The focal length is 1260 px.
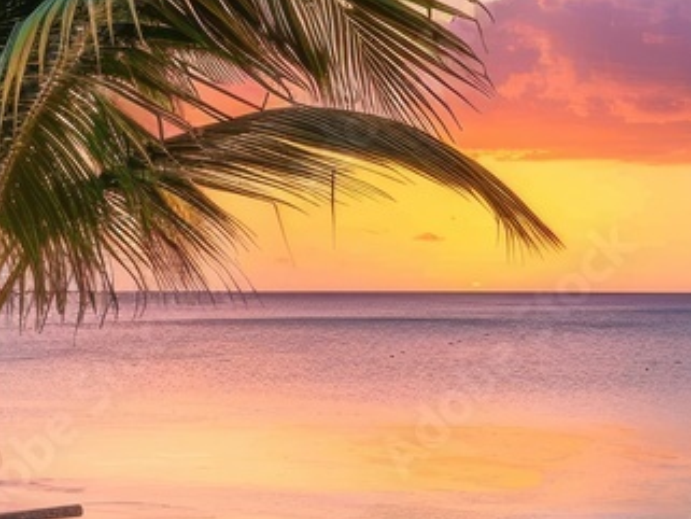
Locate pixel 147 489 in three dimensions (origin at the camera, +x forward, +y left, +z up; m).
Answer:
(17.40, 2.79, -3.24)

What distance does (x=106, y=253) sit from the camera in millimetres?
5731

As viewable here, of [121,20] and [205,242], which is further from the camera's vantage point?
[205,242]

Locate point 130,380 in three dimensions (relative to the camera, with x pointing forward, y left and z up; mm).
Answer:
(39196, 6823, -3808)

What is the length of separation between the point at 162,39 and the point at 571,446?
765 inches

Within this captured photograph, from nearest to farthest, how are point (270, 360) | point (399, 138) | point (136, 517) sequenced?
point (399, 138) < point (136, 517) < point (270, 360)

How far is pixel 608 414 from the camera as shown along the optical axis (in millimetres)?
29701

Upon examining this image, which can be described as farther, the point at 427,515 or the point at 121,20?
the point at 427,515

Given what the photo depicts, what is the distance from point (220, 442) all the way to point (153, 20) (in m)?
18.9

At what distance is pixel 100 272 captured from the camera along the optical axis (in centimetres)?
544

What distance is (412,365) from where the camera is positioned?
4909 cm

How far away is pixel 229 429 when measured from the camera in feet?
83.0

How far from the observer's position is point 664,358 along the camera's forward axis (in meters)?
52.6

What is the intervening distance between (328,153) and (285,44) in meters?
1.84

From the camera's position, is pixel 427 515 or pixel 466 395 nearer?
pixel 427 515

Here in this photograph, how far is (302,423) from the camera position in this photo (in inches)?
1056

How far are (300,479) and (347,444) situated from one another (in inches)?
175

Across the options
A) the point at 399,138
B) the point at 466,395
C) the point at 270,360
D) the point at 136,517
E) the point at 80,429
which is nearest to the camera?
the point at 399,138

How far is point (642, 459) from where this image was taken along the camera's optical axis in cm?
2200

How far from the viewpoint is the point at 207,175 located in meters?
6.16

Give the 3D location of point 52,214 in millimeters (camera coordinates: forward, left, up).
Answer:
(5053, 1194, 184)

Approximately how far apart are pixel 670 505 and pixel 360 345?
47.0m

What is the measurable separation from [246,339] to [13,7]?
65052mm
